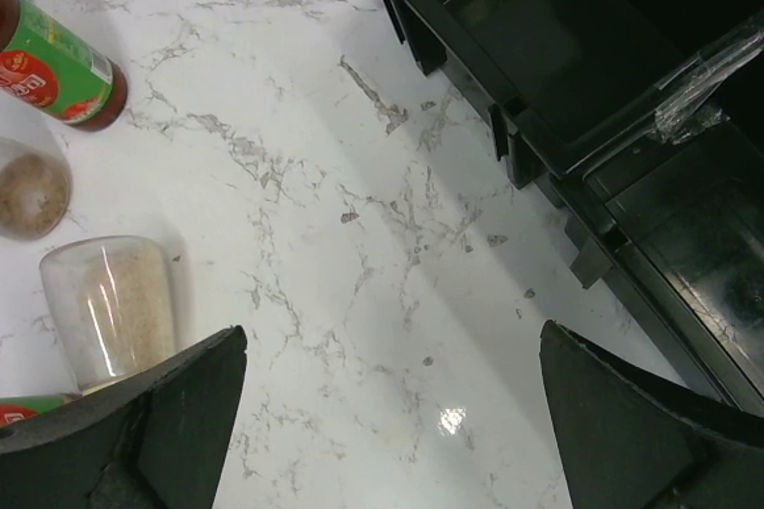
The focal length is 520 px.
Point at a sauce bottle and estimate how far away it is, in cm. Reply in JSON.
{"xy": [23, 51], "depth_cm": 28.0}
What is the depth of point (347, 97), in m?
0.313
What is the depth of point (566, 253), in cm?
26.9
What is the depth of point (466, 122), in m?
0.293
